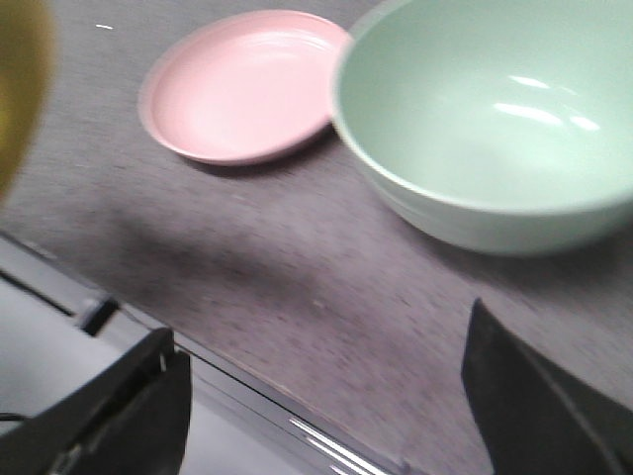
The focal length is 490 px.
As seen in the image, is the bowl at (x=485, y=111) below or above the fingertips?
Above.
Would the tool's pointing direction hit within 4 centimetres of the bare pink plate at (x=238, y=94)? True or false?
False.
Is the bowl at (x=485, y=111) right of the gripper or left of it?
Right.
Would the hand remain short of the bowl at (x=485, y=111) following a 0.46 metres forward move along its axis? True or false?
False.
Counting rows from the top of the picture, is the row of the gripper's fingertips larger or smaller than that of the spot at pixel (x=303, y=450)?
Smaller.
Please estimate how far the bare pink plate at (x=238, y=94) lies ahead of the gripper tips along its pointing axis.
Approximately 36.6 centimetres.
